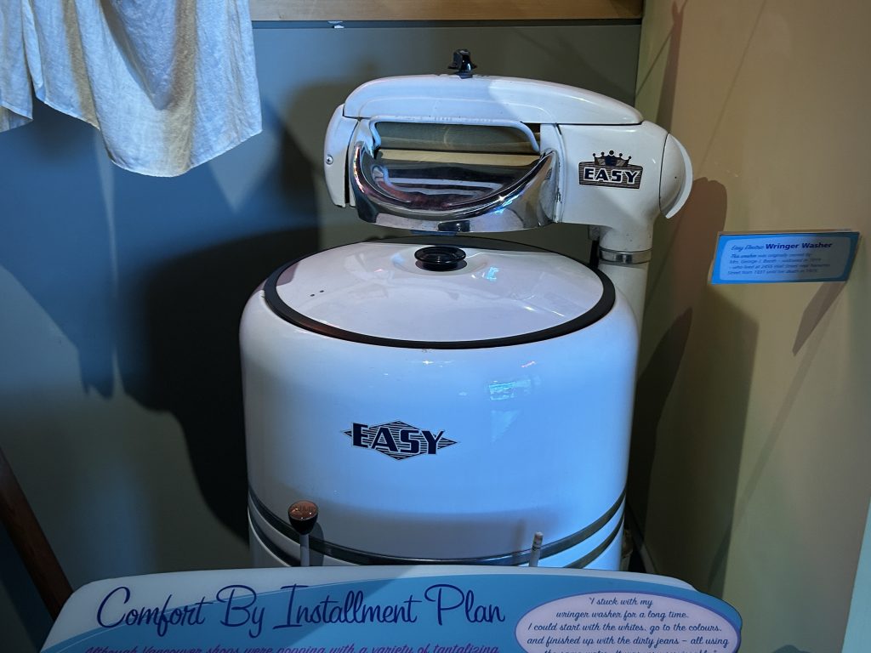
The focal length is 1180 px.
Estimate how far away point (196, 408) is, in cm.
258.1
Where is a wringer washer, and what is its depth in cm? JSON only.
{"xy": [460, 333], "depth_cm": 167.1}
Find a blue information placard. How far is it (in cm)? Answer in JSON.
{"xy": [784, 257], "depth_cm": 157.4}
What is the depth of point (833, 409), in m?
1.61
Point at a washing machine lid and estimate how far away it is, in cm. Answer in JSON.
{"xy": [439, 293], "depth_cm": 178.3}
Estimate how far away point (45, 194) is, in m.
2.32
